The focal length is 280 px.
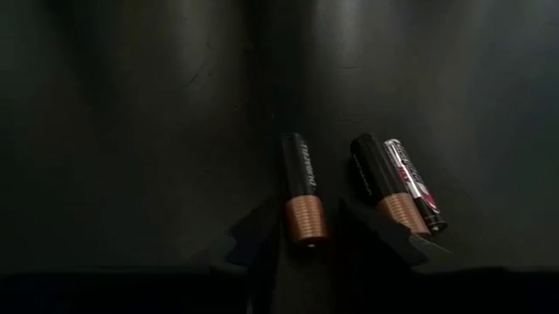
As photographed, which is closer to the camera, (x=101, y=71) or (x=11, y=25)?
(x=101, y=71)

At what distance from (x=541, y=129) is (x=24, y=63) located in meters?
0.276

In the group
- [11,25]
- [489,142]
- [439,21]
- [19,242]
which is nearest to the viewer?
[19,242]

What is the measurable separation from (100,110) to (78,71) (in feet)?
0.123

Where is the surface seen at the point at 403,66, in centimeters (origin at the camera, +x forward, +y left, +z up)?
(17.4, -7.4, 5.6)

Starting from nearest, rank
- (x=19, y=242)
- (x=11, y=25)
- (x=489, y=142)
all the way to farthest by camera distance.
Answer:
(x=19, y=242)
(x=489, y=142)
(x=11, y=25)

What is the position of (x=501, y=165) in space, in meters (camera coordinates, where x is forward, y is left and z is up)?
(0.128, -0.100, -0.003)

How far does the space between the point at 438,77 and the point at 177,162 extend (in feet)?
0.509

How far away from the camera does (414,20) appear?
21.2 cm

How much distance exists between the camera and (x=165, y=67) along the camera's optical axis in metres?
0.156

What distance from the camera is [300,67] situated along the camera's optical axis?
0.540 ft

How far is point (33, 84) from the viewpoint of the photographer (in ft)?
0.464

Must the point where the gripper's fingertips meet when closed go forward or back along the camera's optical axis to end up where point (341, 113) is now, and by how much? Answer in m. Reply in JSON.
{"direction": "forward", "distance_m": 0.033}

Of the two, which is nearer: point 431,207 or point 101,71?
point 431,207

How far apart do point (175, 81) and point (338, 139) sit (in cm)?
9.0

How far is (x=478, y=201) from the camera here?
11.5 cm

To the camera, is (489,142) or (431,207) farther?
(489,142)

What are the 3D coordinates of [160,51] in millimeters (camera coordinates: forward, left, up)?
(165, 72, 62)

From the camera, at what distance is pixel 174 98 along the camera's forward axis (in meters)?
0.140

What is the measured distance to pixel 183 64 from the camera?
0.158 meters

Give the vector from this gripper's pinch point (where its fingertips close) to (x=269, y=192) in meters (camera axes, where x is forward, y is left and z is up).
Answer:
(0.001, 0.015, 0.005)

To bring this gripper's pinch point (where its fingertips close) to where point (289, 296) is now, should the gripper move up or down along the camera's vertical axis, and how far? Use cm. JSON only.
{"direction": "down", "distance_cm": 2.4}

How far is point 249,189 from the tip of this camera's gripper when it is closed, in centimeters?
2.4

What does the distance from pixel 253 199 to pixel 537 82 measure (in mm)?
186

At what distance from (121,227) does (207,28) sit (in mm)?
141

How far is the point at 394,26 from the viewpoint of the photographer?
0.673 feet

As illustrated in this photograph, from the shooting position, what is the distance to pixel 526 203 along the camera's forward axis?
11.6 cm
